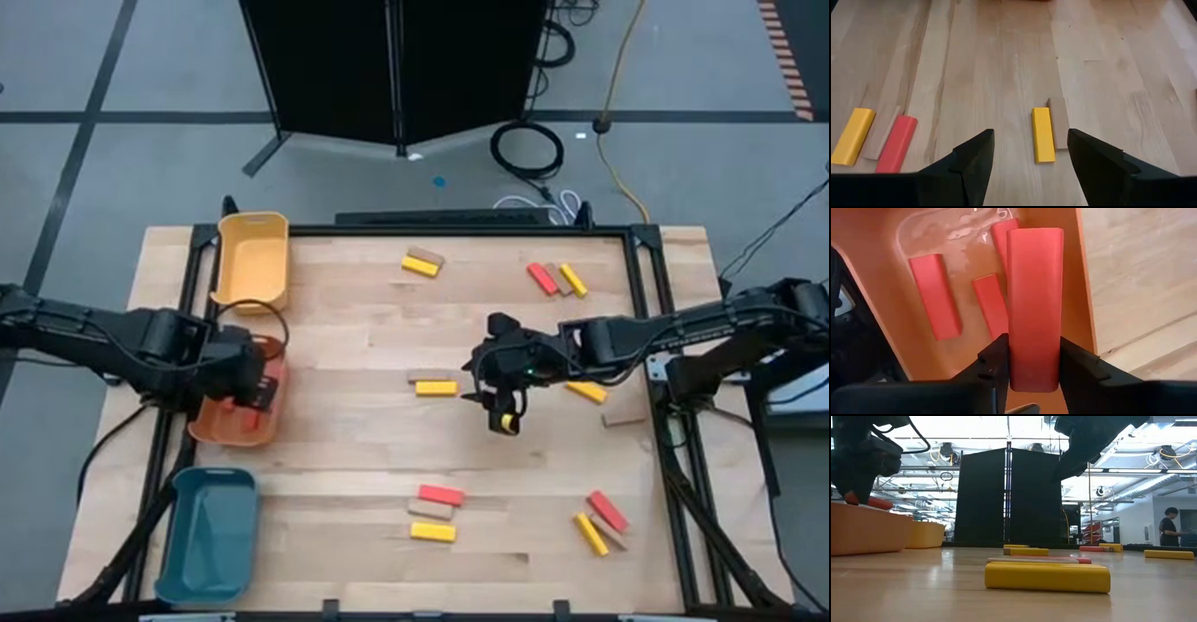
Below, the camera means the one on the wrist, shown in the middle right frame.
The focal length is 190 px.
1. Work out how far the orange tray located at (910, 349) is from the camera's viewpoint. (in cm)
14.4 centimetres
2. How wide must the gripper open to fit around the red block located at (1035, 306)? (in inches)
0.9 inches
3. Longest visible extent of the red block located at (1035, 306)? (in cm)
7.4 centimetres
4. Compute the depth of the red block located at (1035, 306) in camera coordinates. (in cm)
8.2 centimetres
